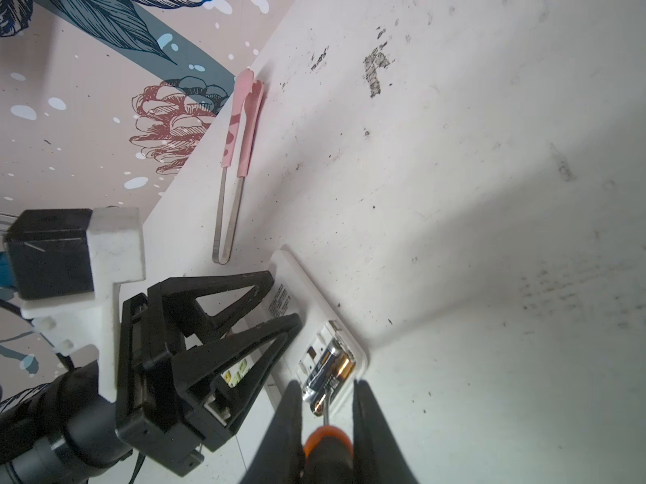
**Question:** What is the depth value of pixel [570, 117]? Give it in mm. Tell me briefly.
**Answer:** The range from the camera to pixel [570, 117] is 126 millimeters.

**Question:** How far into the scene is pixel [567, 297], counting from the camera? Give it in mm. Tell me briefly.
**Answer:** The range from the camera to pixel [567, 297] is 115 millimeters.

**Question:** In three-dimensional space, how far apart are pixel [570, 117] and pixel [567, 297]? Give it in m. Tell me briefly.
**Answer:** Between pixel [570, 117] and pixel [567, 297], the distance is 0.080 meters.

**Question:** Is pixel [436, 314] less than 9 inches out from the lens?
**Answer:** yes

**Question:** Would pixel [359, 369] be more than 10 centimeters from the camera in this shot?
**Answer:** yes

